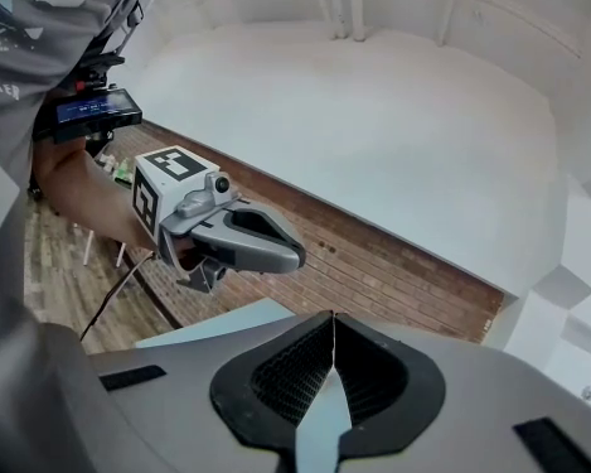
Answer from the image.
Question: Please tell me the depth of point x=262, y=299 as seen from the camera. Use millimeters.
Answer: Its depth is about 1138 millimeters.

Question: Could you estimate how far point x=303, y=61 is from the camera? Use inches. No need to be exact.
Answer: About 47 inches from the camera.

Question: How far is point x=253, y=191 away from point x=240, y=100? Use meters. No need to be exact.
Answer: roughly 0.80 meters

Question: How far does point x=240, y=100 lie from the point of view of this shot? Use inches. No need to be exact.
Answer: Its depth is about 53 inches.

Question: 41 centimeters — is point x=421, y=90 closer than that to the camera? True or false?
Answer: False

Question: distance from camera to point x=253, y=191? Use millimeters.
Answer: The camera is 1347 millimeters from point x=253, y=191.

